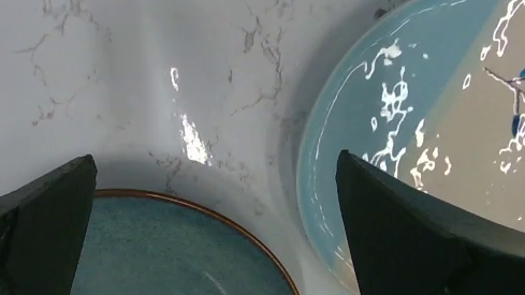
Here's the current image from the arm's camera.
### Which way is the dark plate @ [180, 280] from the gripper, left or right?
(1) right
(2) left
(2)

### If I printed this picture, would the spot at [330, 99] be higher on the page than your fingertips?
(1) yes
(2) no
(1)

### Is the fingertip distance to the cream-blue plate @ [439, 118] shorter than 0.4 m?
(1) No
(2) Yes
(2)

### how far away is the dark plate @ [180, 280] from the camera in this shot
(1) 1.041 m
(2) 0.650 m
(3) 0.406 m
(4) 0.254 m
(4)

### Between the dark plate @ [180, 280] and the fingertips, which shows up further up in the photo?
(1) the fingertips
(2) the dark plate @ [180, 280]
(1)

